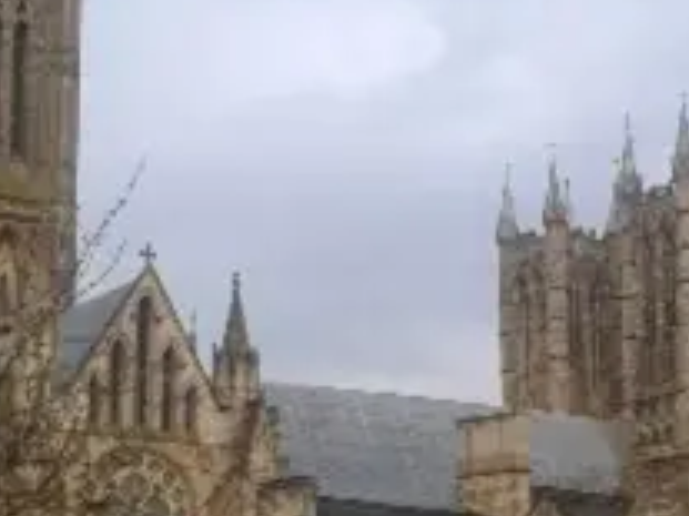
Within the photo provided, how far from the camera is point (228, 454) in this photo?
66176 millimetres

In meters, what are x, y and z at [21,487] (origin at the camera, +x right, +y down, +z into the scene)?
(-3.15, 2.25, 21.93)

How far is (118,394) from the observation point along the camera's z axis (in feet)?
215

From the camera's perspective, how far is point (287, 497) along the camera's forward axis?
2185 inches

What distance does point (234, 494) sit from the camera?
63.1 meters

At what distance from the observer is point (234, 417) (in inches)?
2648

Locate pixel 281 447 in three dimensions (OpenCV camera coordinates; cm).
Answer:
(-208, 626, 7340)

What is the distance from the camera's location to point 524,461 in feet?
209

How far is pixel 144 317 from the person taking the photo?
67263 mm

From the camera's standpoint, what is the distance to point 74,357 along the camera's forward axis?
65.9 meters

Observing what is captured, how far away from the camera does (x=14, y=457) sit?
2085cm
